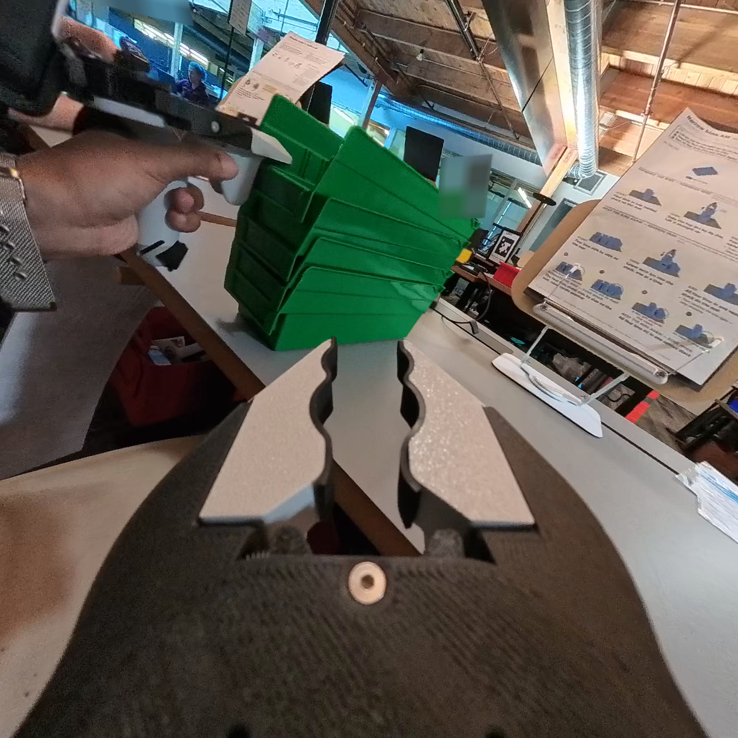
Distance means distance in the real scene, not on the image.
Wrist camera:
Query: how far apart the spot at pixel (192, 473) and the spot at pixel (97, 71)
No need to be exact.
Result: Around 23 cm.
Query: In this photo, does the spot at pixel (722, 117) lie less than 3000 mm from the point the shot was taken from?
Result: No.
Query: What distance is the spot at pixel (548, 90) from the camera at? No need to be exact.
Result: Around 395 cm.
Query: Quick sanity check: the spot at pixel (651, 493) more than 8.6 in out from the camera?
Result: Yes.
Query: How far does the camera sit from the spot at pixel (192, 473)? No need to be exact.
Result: Around 7 cm.
